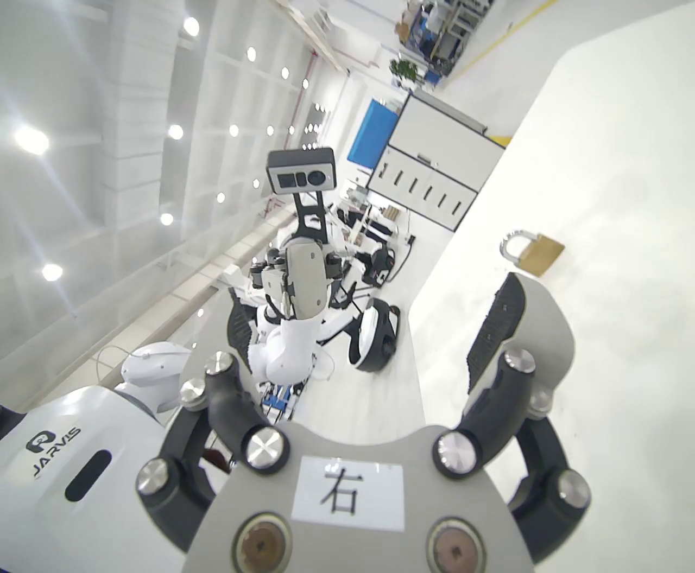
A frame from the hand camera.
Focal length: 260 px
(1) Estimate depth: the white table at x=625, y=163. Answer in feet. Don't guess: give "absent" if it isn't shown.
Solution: 0.8 feet
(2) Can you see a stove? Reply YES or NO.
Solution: NO
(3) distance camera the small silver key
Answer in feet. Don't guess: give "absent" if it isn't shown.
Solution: absent
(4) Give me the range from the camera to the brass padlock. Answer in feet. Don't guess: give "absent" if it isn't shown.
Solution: 0.9 feet
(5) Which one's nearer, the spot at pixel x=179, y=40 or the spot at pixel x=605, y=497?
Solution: The spot at pixel x=605, y=497
